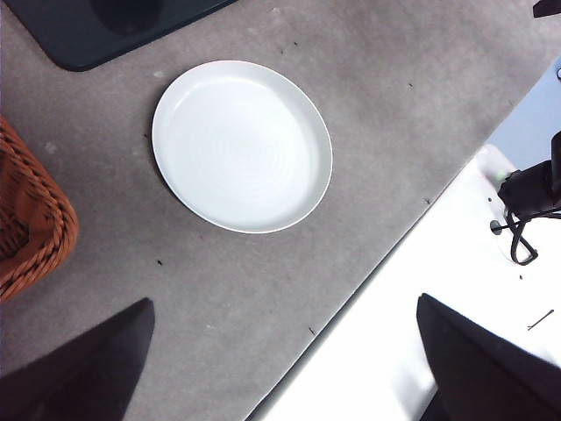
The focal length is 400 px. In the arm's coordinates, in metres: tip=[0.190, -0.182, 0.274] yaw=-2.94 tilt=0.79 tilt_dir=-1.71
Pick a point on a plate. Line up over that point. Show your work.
Plate: pixel (243, 145)
Spot straight below the gripper: (196, 346)
Gap right in the picture: about 0.030 m
Gap up in the picture: about 0.198 m
Picture right, in the arm's axes = (cos(yaw), sin(yaw)) = (cos(-2.94), sin(-2.94)) = (-0.980, -0.200)
Picture up, in the arm's axes = (-sin(yaw), cos(yaw)) = (0.200, -0.980)
Move = gap right * picture right + gap up * picture up = 0.030 * (-0.980, -0.200) + 0.198 * (0.200, -0.980) = (0.010, -0.200) m
Goal = tip + move = (0.190, -0.182) + (0.010, -0.200) = (0.200, -0.382) m
Length of the move = sqrt(0.010^2 + (-0.200)^2) = 0.200 m
Already lined up (within 0.02 m)? 0.200 >= 0.02, so no
